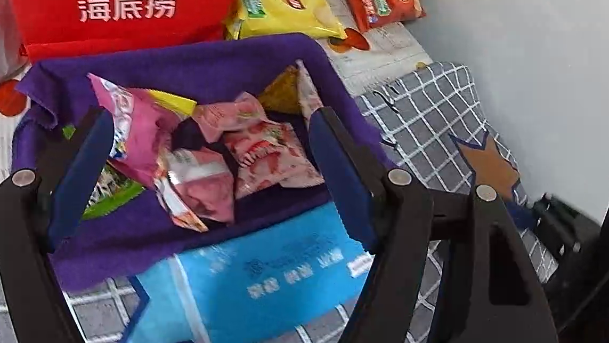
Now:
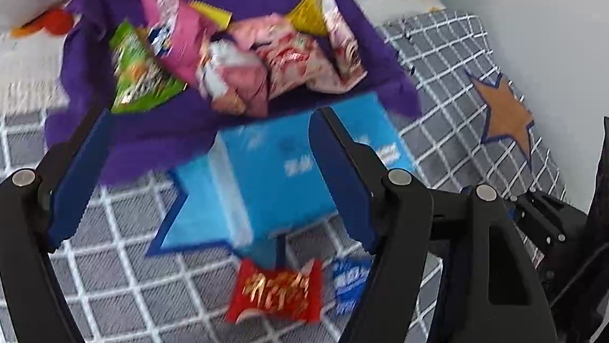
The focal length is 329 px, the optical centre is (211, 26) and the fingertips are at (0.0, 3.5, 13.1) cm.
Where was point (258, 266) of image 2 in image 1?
out of view
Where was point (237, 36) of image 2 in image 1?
[202, 124]
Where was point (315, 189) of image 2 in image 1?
[282, 309]
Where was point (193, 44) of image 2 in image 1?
[150, 147]
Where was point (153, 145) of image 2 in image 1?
[110, 257]
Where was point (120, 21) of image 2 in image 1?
[75, 102]
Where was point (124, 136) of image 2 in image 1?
[81, 245]
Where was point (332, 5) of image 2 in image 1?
[309, 88]
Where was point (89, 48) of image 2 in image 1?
[40, 139]
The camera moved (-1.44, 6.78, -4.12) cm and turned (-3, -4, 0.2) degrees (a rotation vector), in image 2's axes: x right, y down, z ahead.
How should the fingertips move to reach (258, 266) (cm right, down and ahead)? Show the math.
Match in image 1: out of view, so can't triangulate
Depth ≈ 20.5 cm
Right of the camera ≈ 3.6 cm
Down from the camera ≈ 18.8 cm
Offset = (right, down, depth) - fingertips = (3.6, 18.8, 20.5) - (0.0, 3.5, 13.1) = (3.6, 15.3, 7.4) cm
If I closed now, would that point be between the fingertips? no
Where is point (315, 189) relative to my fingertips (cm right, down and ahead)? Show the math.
Match in image 1: (282, 309)
Lens distortion: too large to triangulate
Depth ≈ 20.5 cm
Right of the camera ≈ 7.4 cm
Down from the camera ≈ 11.6 cm
Offset = (right, down, depth) - fingertips = (7.4, 11.6, 20.5) - (0.0, 3.5, 13.1) = (7.4, 8.1, 7.4) cm
If I closed now, would that point be between the fingertips? no
